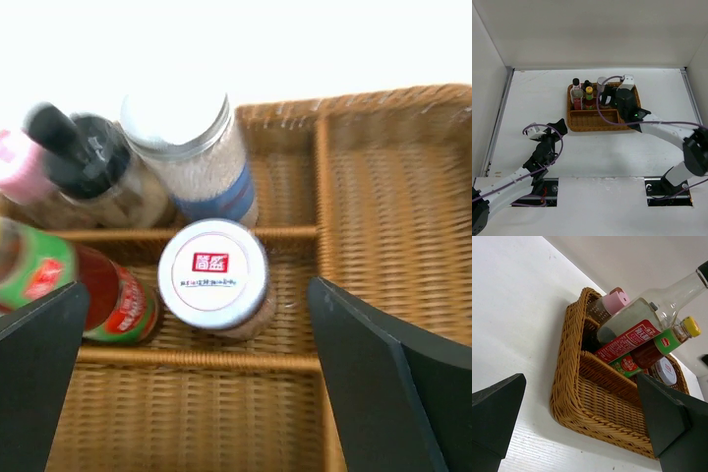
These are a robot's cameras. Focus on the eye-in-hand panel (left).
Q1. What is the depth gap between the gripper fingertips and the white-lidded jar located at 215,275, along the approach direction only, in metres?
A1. 0.042

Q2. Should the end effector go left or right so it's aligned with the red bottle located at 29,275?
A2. left

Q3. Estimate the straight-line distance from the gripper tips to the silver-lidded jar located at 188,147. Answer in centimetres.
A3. 7.8

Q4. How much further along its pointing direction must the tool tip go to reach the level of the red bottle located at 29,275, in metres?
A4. 0.021

